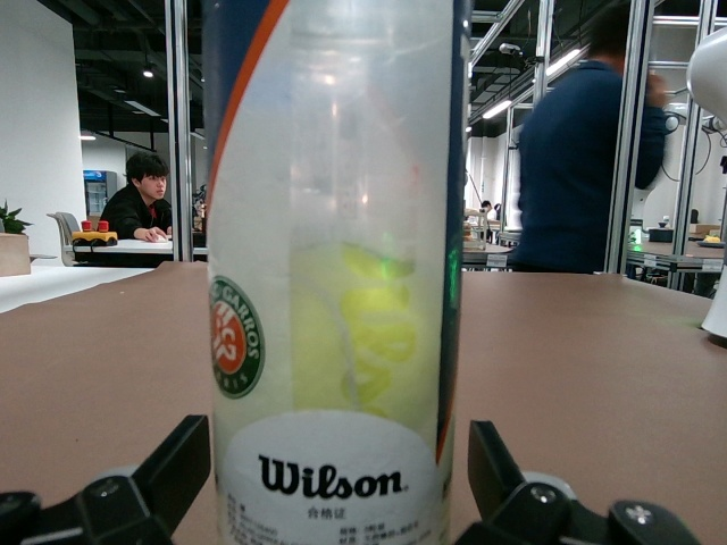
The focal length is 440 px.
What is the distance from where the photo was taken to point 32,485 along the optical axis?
0.238 meters

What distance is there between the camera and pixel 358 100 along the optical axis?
92mm

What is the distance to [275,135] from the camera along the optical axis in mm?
94

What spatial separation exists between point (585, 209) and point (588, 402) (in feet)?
3.808

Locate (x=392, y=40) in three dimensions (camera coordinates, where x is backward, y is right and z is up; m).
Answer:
(-0.091, 0.005, 0.049)

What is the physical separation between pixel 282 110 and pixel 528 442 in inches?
11.08

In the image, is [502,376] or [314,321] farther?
[502,376]

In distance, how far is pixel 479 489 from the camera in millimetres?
134

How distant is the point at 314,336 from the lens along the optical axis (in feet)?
0.327

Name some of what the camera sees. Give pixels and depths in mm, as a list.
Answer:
- ball (369, 335): 100 mm
- tube (335, 227): 96 mm

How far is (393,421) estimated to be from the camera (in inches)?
4.14

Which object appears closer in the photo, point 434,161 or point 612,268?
point 434,161

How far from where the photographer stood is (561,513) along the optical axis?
9.8 cm

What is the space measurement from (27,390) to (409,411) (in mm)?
390

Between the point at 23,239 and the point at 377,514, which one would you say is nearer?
the point at 377,514

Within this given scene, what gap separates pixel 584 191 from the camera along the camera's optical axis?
4.455ft

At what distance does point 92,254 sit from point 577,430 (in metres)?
1.864

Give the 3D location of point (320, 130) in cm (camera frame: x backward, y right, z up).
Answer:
(-9.3, -1.0, 3.1)
